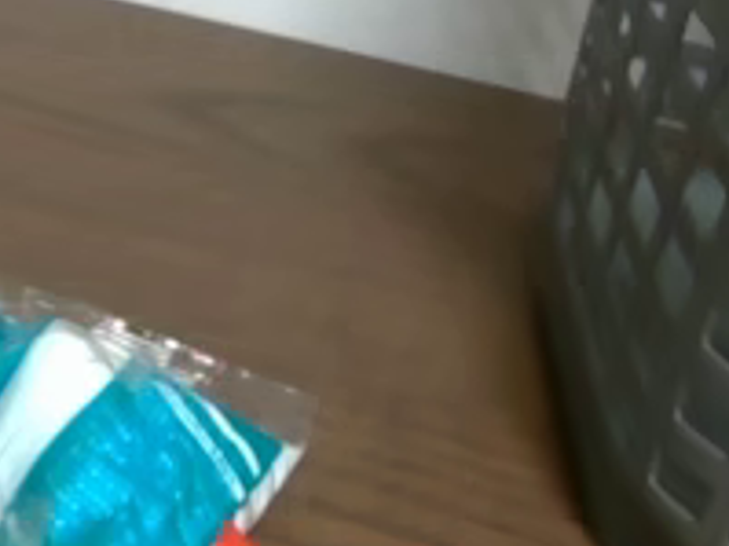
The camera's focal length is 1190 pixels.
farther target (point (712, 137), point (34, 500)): point (712, 137)
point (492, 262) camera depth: 476 millimetres
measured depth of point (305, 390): 381 millimetres
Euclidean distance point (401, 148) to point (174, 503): 286 millimetres
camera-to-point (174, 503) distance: 281 millimetres
